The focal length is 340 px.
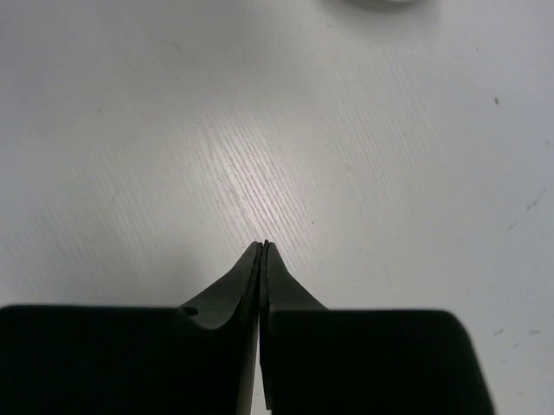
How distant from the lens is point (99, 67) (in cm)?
25.3

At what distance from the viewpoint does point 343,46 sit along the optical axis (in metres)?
0.303

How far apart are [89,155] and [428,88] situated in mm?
302

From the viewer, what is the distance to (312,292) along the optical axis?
0.282m

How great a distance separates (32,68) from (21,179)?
0.266 feet

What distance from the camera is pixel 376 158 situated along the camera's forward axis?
303 mm

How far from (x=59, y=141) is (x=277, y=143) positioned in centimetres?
16.3

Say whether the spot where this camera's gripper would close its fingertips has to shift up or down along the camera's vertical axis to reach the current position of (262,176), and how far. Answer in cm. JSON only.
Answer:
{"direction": "up", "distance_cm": 4.6}

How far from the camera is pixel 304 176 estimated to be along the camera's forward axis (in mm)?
286

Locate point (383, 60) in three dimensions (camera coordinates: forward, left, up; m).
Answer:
(0.312, -0.099, 0.141)

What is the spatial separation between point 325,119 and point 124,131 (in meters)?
0.163

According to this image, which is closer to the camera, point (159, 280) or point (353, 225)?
point (159, 280)

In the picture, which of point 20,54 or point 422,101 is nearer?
point 20,54

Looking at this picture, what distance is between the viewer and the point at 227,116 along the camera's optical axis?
27.4cm

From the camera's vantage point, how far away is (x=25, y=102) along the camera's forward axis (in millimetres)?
240

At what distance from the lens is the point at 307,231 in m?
0.284

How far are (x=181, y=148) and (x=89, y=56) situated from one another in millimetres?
95

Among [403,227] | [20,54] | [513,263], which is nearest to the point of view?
[20,54]

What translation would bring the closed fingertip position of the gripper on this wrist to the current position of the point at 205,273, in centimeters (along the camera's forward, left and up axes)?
(11.3, 4.9, -3.1)

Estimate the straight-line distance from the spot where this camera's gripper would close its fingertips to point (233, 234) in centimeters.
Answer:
12.3

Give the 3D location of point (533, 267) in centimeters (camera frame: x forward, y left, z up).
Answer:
(33.8, -25.8, -5.6)

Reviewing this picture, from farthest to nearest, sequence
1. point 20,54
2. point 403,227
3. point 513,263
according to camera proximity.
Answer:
point 513,263
point 403,227
point 20,54

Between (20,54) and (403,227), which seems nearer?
(20,54)

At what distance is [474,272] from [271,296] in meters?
0.302

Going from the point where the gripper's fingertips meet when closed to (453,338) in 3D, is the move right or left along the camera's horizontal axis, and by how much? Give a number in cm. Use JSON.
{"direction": "right", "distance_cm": 2.4}

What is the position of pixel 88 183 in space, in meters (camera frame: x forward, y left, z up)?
(0.247, 0.138, 0.021)

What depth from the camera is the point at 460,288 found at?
316mm
